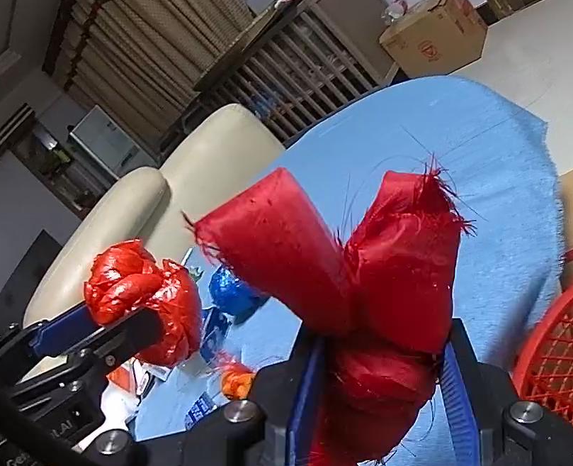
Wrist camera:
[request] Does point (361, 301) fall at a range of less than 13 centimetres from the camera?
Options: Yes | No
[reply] Yes
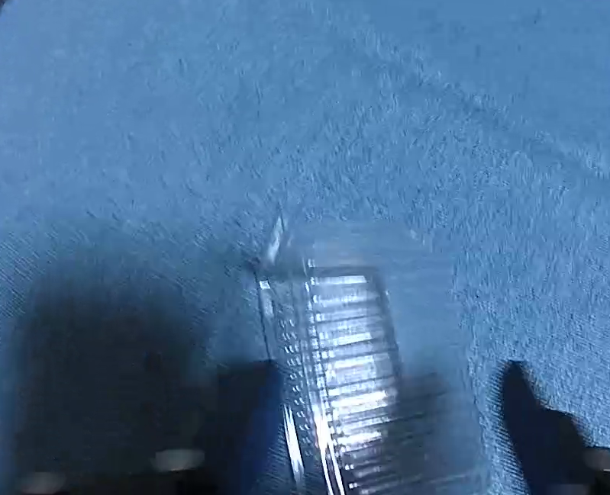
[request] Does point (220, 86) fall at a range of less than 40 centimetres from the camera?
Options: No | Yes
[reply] Yes
